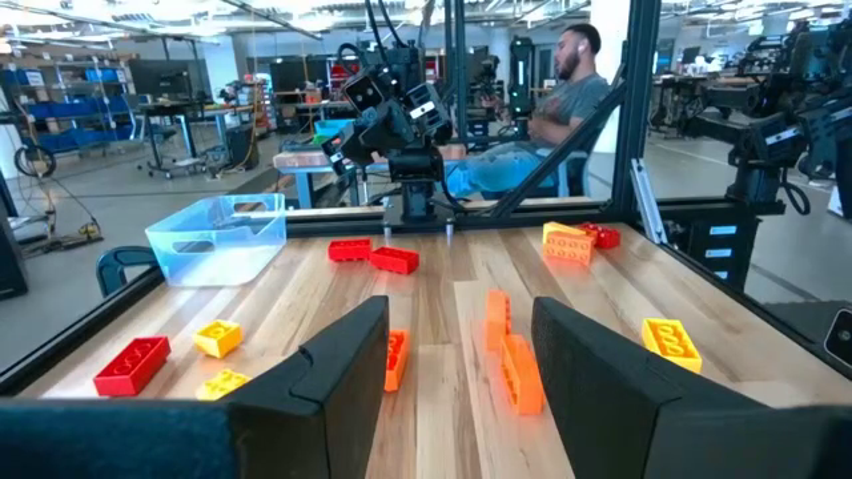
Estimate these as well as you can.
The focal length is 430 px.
Which side of the red block @ (123, 379), left or right in the image, would need padding to protect it from a sideways knock against the orange block @ (519, 365)?
Answer: right
Which sideways nudge to the orange block @ (519, 365) is the risky one with the red block @ (123, 379) nearby, right or left from the camera's view?
Answer: left
If the photo were rotated a quarter turn counterclockwise, would the yellow-orange block @ (667, 339) end up nearer the top or bottom?
Answer: top
